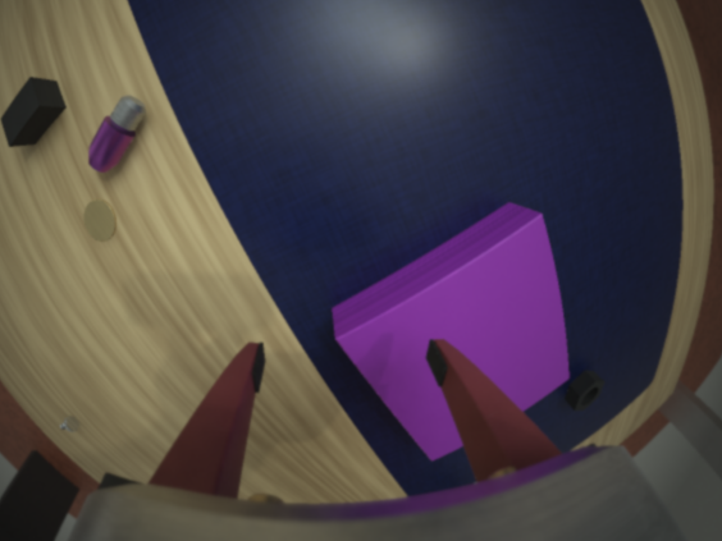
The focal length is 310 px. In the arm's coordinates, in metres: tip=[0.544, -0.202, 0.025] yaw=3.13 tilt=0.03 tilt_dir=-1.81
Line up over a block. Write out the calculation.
Block: at (32, 111)
Going straight down, the gripper lands at: (336, 282)
Offset right in the image ≈ -0.153 m
Offset up in the image ≈ 0.095 m
Image right, in the arm's axes = (cos(yaw), sin(yaw)) = (cos(3.13), sin(3.13)) = (-1.000, 0.012)
Image up, in the arm's axes = (-sin(yaw), cos(yaw)) = (-0.012, -1.000)
Move = offset right * image right + offset up * image up = -0.153 * (-1.000, 0.012) + 0.095 * (-0.012, -1.000) = (0.152, -0.097) m
Goal = tip + move = (0.544, -0.202) + (0.152, -0.097) = (0.696, -0.299) m
Distance to move = sqrt(0.152^2 + (-0.097)^2) = 0.180 m
Lined up to begin with (within 0.02 m)? 0.180 >= 0.02, so no
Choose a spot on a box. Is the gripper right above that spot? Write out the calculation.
Box: at (470, 308)
Going straight down, the gripper lands at: (336, 282)
Offset right in the image ≈ 0.057 m
Offset up in the image ≈ -0.001 m
Image right, in the arm's axes = (cos(yaw), sin(yaw)) = (cos(3.13), sin(3.13)) = (-1.000, 0.012)
Image up, in the arm's axes = (-sin(yaw), cos(yaw)) = (-0.012, -1.000)
Move = offset right * image right + offset up * image up = 0.057 * (-1.000, 0.012) + (-0.001) * (-0.012, -1.000) = (-0.057, 0.002) m
Goal = tip + move = (0.544, -0.202) + (-0.057, 0.002) = (0.487, -0.200) m
Distance to move = sqrt((-0.057)^2 + 0.002^2) = 0.057 m
Lined up (within 0.02 m)? 0.057 >= 0.02, so no
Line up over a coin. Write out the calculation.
Coin: at (100, 220)
Going straight down, the gripper lands at: (336, 282)
Offset right in the image ≈ -0.124 m
Offset up in the image ≈ 0.033 m
Image right, in the arm's axes = (cos(yaw), sin(yaw)) = (cos(3.13), sin(3.13)) = (-1.000, 0.012)
Image up, in the arm's axes = (-sin(yaw), cos(yaw)) = (-0.012, -1.000)
Move = offset right * image right + offset up * image up = -0.124 * (-1.000, 0.012) + 0.033 * (-0.012, -1.000) = (0.124, -0.034) m
Goal = tip + move = (0.544, -0.202) + (0.124, -0.034) = (0.668, -0.236) m
Distance to move = sqrt(0.124^2 + (-0.034)^2) = 0.129 m
Lined up to begin with (within 0.02 m)? 0.129 >= 0.02, so no
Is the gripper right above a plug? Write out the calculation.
Plug: at (115, 134)
Going straight down, the gripper lands at: (336, 282)
Offset right in the image ≈ -0.099 m
Offset up in the image ≈ 0.074 m
Image right, in the arm's axes = (cos(yaw), sin(yaw)) = (cos(3.13), sin(3.13)) = (-1.000, 0.012)
Image up, in the arm's axes = (-sin(yaw), cos(yaw)) = (-0.012, -1.000)
Move = offset right * image right + offset up * image up = -0.099 * (-1.000, 0.012) + 0.074 * (-0.012, -1.000) = (0.098, -0.075) m
Goal = tip + move = (0.544, -0.202) + (0.098, -0.075) = (0.642, -0.277) m
Distance to move = sqrt(0.098^2 + (-0.075)^2) = 0.123 m
Lined up (within 0.02 m)? 0.123 >= 0.02, so no
